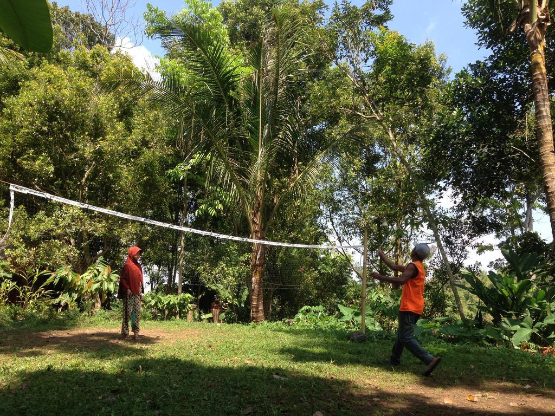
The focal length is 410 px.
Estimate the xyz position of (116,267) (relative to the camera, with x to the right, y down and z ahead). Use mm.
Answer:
(-5083, 1877, 13055)

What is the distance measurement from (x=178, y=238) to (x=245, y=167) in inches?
210

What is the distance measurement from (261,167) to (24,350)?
5.97 m

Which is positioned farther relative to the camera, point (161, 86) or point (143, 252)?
point (143, 252)

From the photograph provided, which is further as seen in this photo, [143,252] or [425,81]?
[143,252]

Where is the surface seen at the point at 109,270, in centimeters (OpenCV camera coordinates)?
(-425, 157, 1046)

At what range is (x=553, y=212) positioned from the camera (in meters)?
6.48

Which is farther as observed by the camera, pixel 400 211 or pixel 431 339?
pixel 400 211

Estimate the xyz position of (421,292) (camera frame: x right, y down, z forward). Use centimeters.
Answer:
(168, 99, 483)

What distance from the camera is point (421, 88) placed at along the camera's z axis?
39.8 feet

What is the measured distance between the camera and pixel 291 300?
1443 centimetres

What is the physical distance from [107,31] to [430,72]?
592 inches

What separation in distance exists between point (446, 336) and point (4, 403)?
7136mm

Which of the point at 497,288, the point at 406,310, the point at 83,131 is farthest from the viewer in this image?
the point at 83,131

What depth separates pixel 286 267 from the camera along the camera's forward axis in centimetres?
1265

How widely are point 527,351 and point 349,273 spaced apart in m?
8.06

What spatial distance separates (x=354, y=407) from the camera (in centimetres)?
347

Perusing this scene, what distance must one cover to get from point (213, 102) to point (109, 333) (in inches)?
221

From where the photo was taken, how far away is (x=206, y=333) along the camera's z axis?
8141 millimetres

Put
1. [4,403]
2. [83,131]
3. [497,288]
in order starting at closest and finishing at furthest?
[4,403] < [497,288] < [83,131]

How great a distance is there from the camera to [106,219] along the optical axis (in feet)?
36.9

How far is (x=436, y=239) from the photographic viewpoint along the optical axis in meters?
10.0

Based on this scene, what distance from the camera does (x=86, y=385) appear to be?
3.75 m
